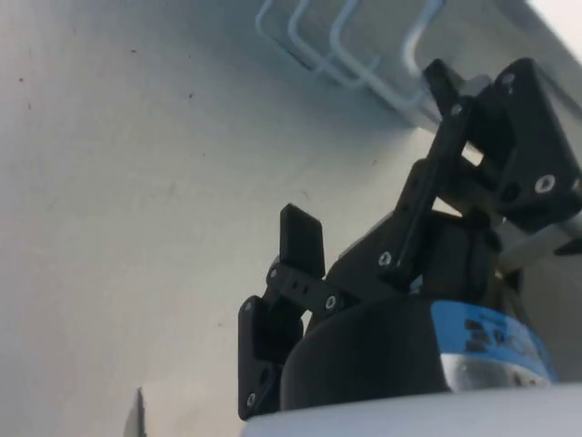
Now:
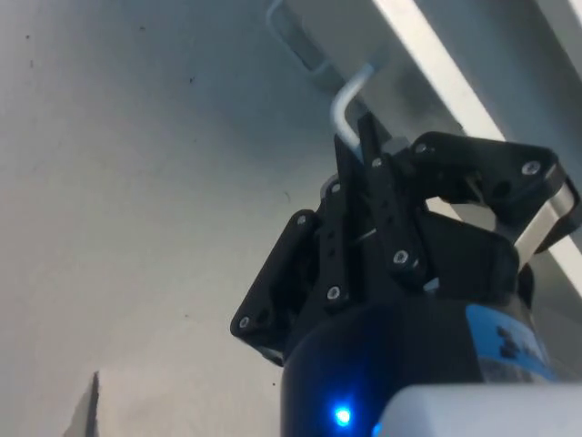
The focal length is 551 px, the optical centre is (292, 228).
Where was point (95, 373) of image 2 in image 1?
[139, 389]
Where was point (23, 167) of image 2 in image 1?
[37, 207]
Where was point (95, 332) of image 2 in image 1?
[132, 352]
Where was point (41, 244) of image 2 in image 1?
[66, 277]
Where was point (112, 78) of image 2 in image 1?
[109, 106]
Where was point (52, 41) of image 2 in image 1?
[44, 79]
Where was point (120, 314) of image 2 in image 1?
[154, 332]
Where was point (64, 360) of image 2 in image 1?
[106, 381]
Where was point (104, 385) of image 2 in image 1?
[148, 402]
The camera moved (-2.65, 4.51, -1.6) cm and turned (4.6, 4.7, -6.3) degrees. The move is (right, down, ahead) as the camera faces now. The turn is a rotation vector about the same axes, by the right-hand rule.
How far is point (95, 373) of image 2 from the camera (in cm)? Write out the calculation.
In image 1: (139, 389)
Lens distortion: small
Without the rotation = (139, 389) rotated by (-4.6, -4.7, 6.3) degrees = (64, 422)
Shift in y = 422 - 373 = 49 px
Pixels from centre = 422 - 228 = 194 px
Depth = (focal length * move down - pixels from centre * move ahead) / shift = (551 * 4.51 - 194 * (-1.6)) / 49 = (2485.01 - (-310.4)) / 49 = 2795.41 / 49 = 57.0 cm
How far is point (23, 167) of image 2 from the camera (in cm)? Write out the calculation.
In image 1: (37, 207)
Lens distortion: small
Without the rotation = (37, 207) rotated by (-4.6, -4.7, 6.3) degrees = (-18, 220)
Shift in y = 220 - 167 = 53 px
Pixels from centre = 220 - 228 = -8 px
Depth = (focal length * move down - pixels from centre * move ahead) / shift = (551 * 4.51 - (-8) * (-1.6)) / 53 = (2485.01 - 12.8) / 53 = 2472.21 / 53 = 46.6 cm
